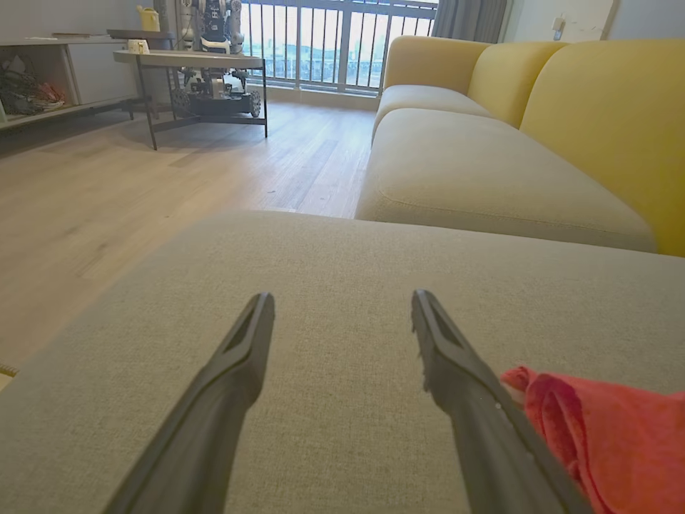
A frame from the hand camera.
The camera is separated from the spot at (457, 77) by 2290 millimeters.
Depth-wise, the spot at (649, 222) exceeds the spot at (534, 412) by 481 millimeters.
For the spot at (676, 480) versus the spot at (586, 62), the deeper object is the spot at (586, 62).
